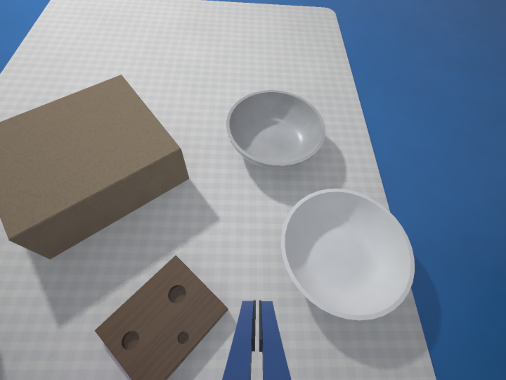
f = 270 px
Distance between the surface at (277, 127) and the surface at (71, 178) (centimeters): 19.3 cm
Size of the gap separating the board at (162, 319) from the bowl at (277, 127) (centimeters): 10.1 cm
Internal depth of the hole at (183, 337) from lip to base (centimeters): 0.5 cm
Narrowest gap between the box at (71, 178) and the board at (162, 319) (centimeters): 5.9 cm
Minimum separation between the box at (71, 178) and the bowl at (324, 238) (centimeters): 9.8 cm
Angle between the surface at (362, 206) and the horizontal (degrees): 58°
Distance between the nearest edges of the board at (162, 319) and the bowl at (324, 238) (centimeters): 5.0 cm
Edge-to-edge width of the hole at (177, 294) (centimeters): 1.3 cm
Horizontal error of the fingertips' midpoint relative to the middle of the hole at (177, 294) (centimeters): 5.7 cm
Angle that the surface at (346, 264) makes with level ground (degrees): 0°
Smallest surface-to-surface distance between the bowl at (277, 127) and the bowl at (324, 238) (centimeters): 3.0 cm
